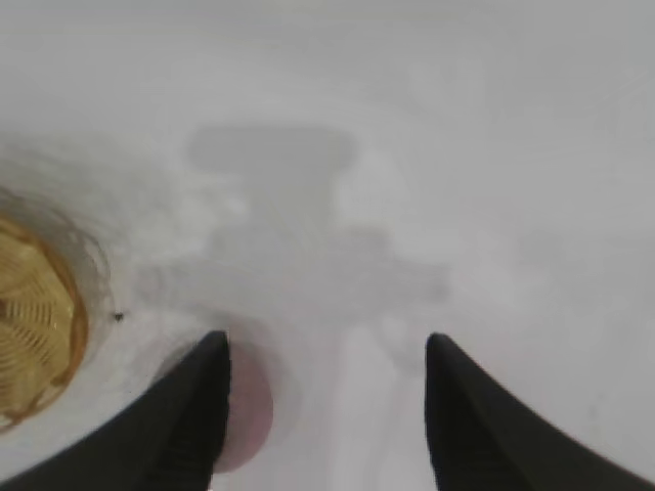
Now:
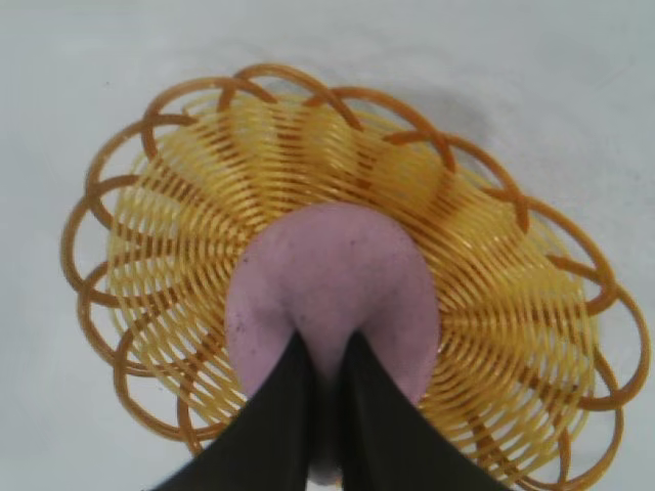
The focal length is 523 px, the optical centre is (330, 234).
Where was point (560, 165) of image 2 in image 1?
[72, 190]
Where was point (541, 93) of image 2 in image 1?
[44, 148]
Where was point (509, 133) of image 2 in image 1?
[31, 178]
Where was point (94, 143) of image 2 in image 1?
out of view
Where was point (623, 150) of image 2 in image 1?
[109, 172]
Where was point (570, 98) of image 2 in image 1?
[64, 147]
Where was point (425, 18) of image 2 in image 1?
out of view
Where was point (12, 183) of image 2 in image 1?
out of view
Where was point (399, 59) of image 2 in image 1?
out of view
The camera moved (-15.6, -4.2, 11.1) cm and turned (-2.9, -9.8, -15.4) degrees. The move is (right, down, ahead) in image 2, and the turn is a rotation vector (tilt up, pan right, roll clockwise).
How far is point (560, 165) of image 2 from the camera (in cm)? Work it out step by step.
Match in image 1: (72, 190)
Lens distortion: small
With the camera's turn undone = (72, 190) rotated by (2.9, 9.8, 15.4) degrees = (196, 115)
Disparity in x = 196 − 560 = -364 px
Pixels from centre = 196 − 330 = -134 px
Depth = (focal length × move right − pixels from centre × move ahead) ÷ disparity = (523 × (-15.6) − (-134) × 11.1) ÷ (-364) = (-8158.8 − (-1487.4)) ÷ (-364) = -6671.4 ÷ (-364) = 18.3 cm
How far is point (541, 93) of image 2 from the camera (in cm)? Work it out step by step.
Match in image 1: (44, 148)
Lens distortion: small
With the camera's turn undone = (44, 148) rotated by (2.9, 9.8, 15.4) degrees = (181, 70)
Disparity in x = 181 − 541 = -360 px
Pixels from centre = 181 − 330 = -149 px
Depth = (focal length × move right − pixels from centre × move ahead) ÷ disparity = (523 × (-15.6) − (-149) × 11.1) ÷ (-360) = (-8158.8 − (-1653.9)) ÷ (-360) = -6504.9 ÷ (-360) = 18.1 cm
